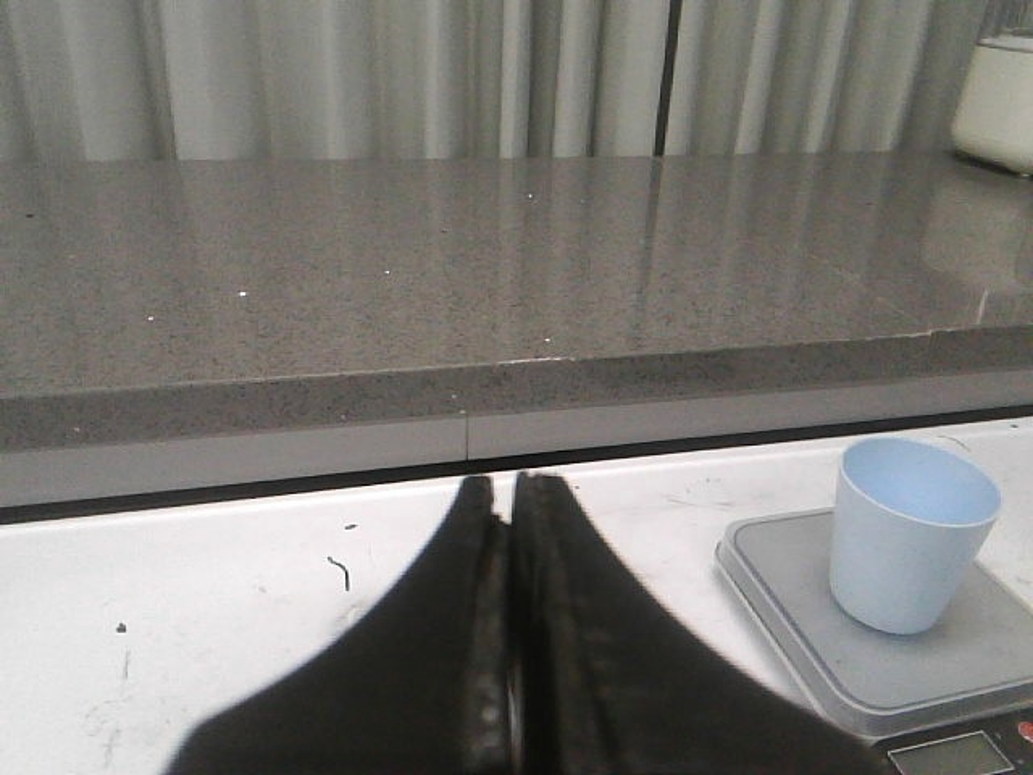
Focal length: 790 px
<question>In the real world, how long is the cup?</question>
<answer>10.1 cm</answer>
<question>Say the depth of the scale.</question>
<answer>38.9 cm</answer>
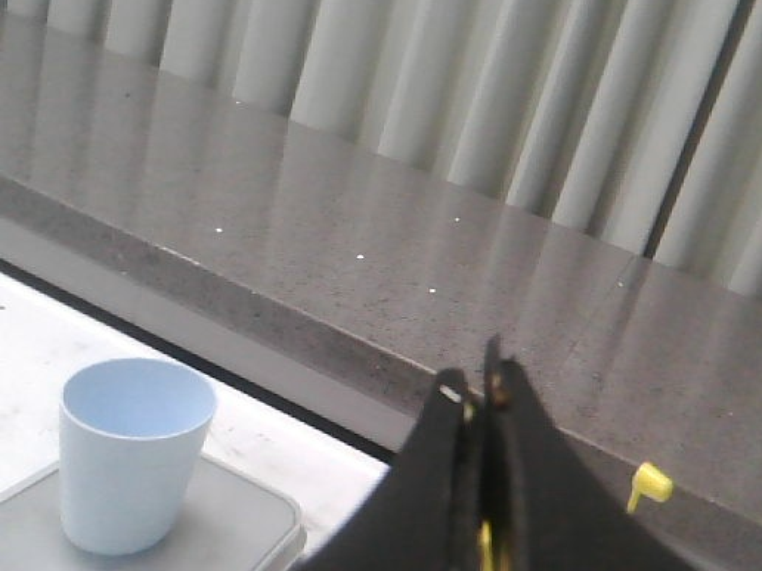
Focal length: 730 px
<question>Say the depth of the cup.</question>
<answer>40.1 cm</answer>
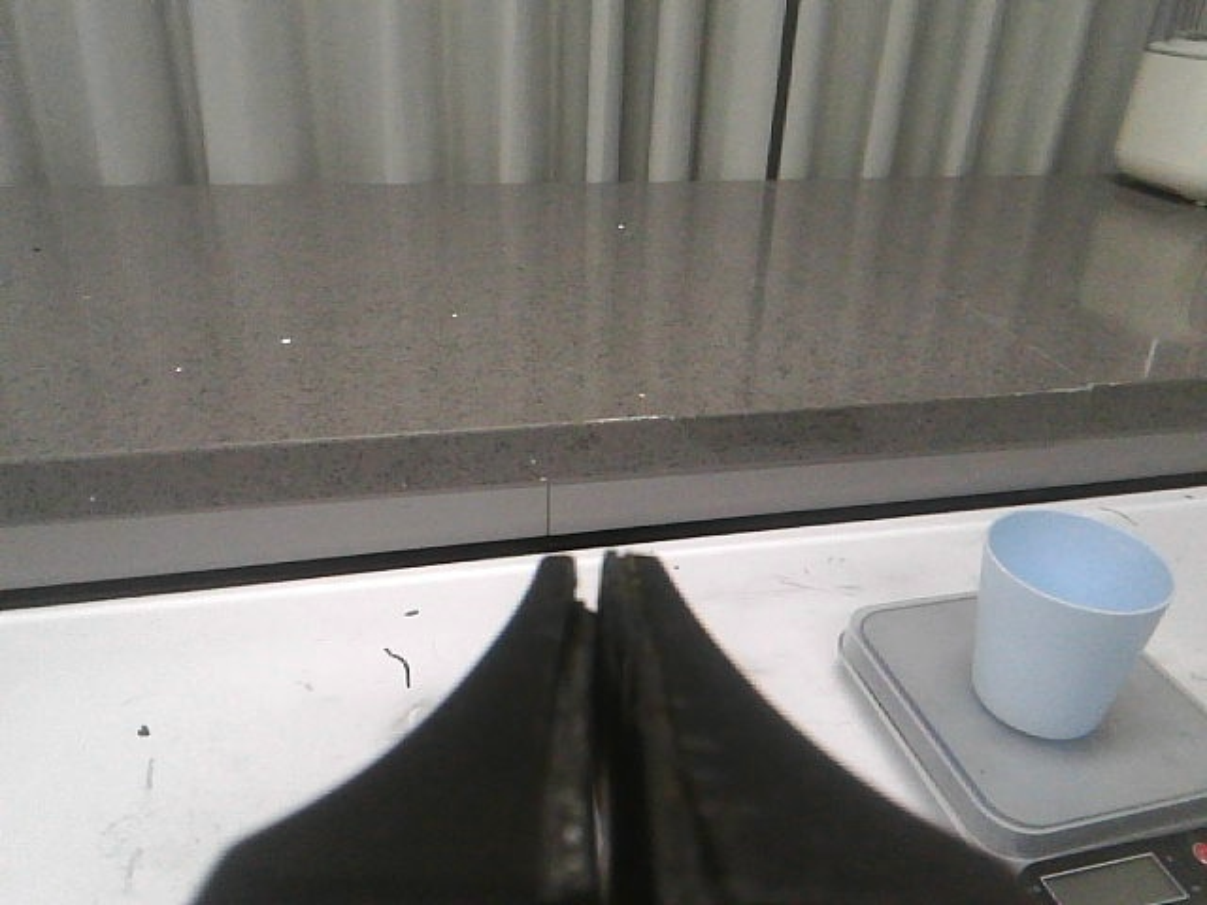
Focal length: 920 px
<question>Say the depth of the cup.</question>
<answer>42.6 cm</answer>
